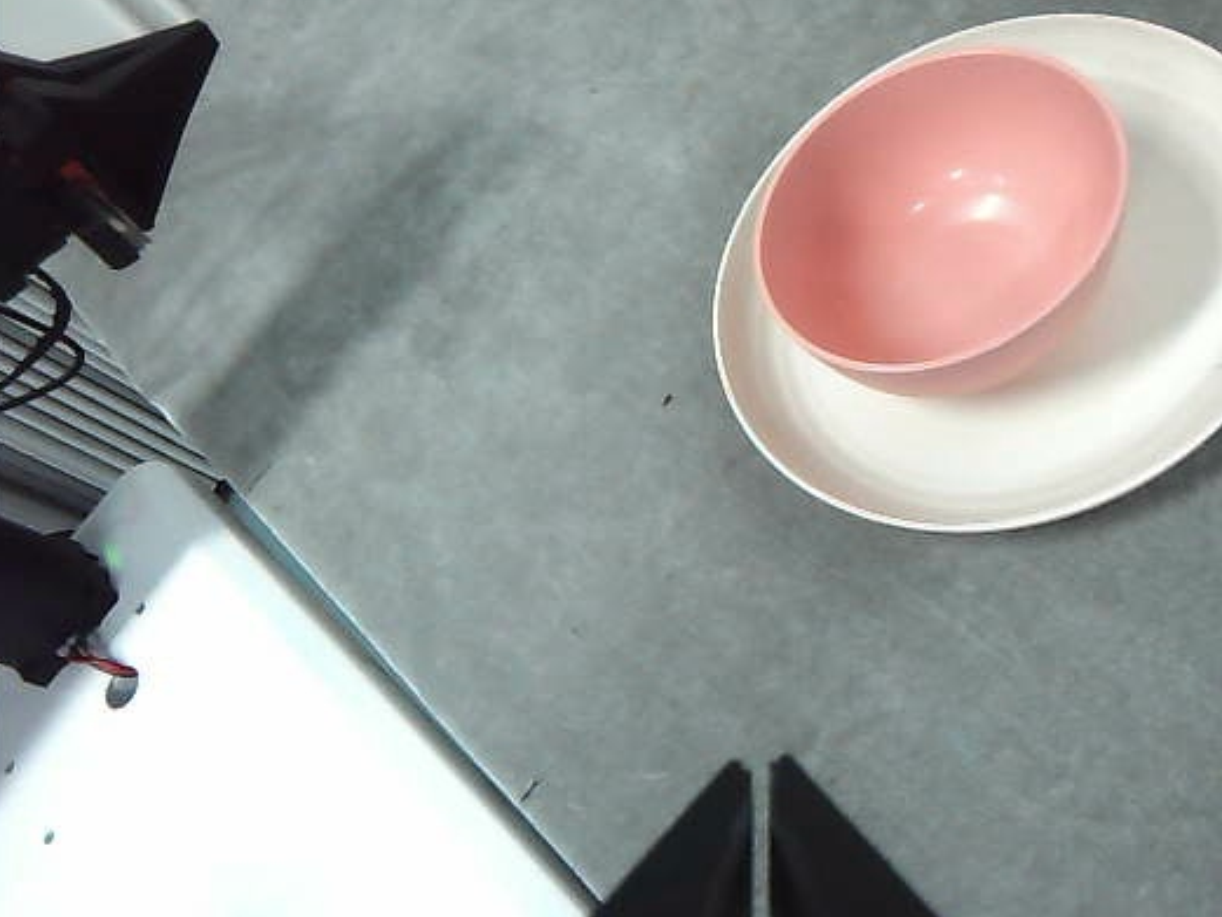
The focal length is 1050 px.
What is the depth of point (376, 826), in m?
0.399
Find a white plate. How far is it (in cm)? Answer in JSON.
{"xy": [1192, 315], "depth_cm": 34.9}
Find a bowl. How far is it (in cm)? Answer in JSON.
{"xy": [937, 216], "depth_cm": 38.8}
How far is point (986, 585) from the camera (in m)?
0.344
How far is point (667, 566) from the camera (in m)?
0.392
